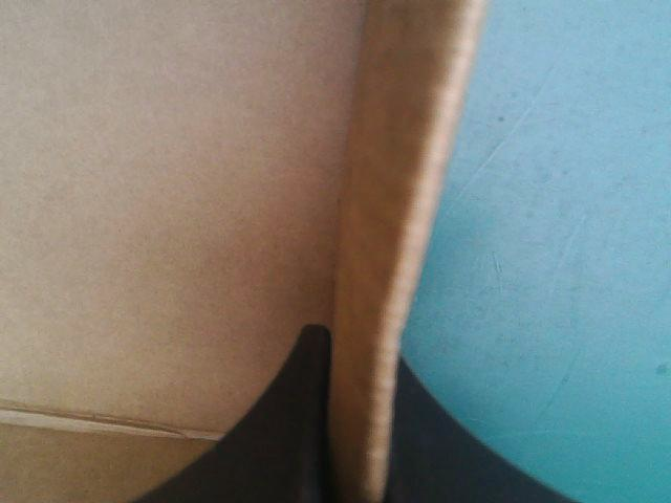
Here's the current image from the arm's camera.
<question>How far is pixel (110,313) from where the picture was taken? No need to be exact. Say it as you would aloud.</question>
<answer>seventeen centimetres</answer>
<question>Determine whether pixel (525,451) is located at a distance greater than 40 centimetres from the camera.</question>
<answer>no</answer>
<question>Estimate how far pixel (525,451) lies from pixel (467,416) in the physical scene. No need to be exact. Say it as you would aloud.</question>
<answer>three centimetres</answer>
